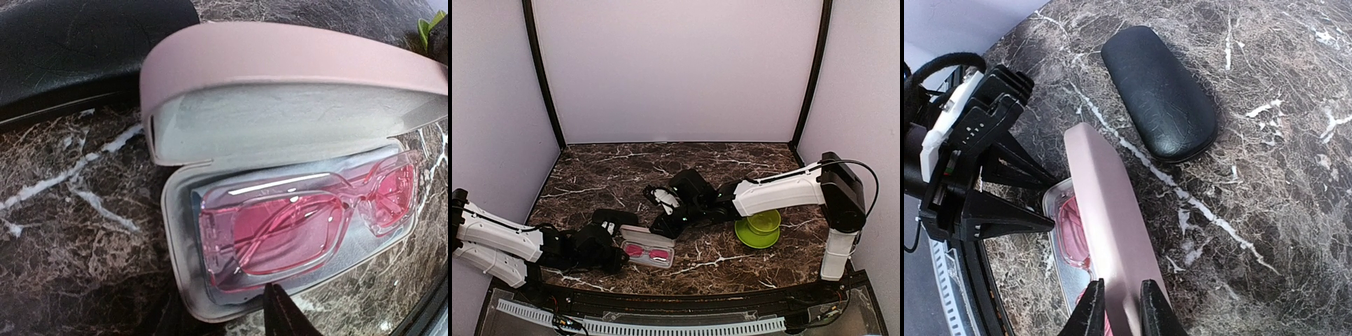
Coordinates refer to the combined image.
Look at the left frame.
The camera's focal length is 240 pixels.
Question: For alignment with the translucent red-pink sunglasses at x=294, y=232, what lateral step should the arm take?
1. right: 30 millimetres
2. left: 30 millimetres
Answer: 1.

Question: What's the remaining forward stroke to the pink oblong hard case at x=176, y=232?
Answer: 10 millimetres

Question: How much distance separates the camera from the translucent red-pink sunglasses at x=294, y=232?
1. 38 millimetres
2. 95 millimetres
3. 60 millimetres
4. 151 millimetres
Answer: 2.

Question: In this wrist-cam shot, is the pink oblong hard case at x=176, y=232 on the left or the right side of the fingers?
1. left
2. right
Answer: 1.

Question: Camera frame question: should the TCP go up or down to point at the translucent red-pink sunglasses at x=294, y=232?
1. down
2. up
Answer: 2.

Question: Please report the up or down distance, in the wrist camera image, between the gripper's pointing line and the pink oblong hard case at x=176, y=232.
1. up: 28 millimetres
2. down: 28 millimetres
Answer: 1.

